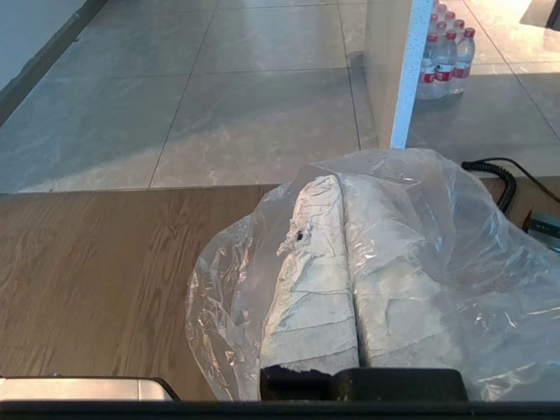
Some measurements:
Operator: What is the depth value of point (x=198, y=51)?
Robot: Depth: 158.9 cm.
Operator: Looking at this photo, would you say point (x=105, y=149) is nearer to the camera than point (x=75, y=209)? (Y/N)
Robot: N
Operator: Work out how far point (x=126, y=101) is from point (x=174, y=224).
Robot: 64.4 cm
